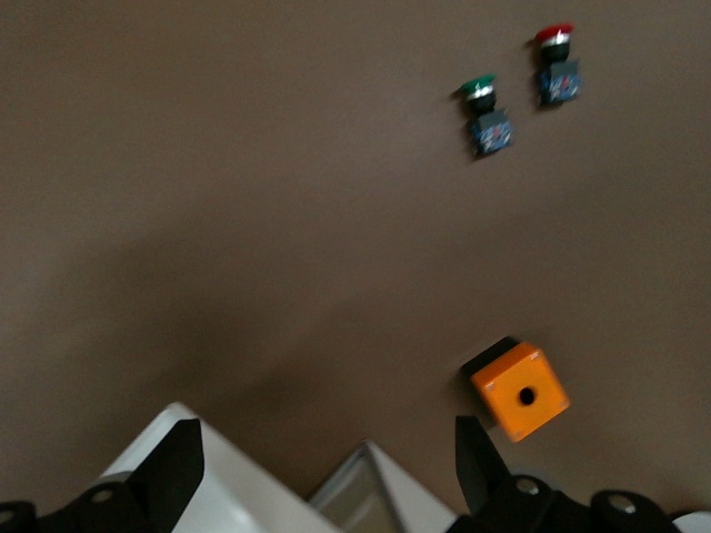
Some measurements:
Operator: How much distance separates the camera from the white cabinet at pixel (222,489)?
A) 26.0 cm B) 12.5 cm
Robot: A
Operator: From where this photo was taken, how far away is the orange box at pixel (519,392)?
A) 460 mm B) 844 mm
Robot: A
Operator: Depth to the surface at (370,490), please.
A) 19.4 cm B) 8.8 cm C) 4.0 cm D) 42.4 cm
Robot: D
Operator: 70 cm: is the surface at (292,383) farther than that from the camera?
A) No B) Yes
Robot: A
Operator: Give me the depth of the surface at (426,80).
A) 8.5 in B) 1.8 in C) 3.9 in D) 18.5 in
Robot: D
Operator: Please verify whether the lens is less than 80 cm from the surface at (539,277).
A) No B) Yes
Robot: B
